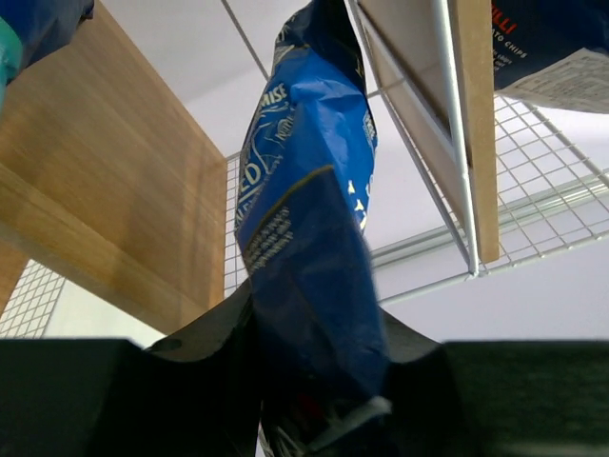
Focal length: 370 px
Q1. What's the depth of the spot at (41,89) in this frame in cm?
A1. The photo places the spot at (41,89) at a depth of 16.3 cm.

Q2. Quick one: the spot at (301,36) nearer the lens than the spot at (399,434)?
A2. no

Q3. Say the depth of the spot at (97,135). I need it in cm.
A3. From the viewpoint of this photo, the spot at (97,135) is 18.6 cm away.

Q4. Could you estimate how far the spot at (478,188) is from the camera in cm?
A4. The photo places the spot at (478,188) at a depth of 14.3 cm.

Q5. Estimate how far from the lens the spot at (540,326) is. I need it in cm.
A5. Along the camera's viewing axis, the spot at (540,326) is 55.9 cm out.

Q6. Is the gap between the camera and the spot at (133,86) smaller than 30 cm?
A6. yes

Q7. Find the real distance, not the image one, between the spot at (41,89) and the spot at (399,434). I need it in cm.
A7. As the crow flies, the spot at (41,89) to the spot at (399,434) is 19.4 cm.

